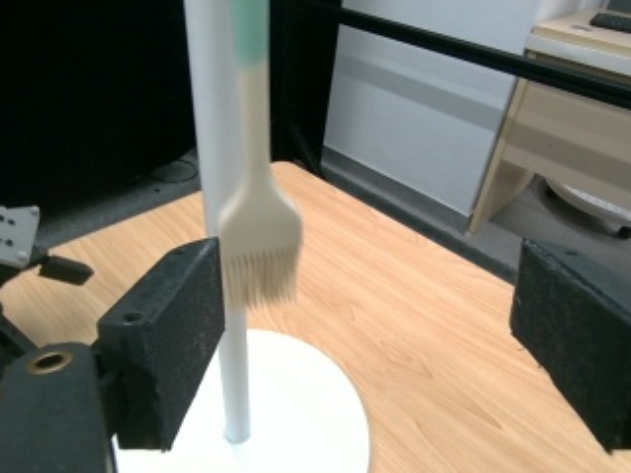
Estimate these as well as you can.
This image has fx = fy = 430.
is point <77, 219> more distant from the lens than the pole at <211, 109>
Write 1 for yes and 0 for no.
1
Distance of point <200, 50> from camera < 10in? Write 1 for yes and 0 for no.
1
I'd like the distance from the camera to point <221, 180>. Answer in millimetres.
I'd estimate 192mm.
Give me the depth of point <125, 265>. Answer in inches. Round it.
Depth: 20in.
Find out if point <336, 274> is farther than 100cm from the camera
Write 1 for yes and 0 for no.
0
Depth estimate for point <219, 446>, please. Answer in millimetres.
About 334mm.
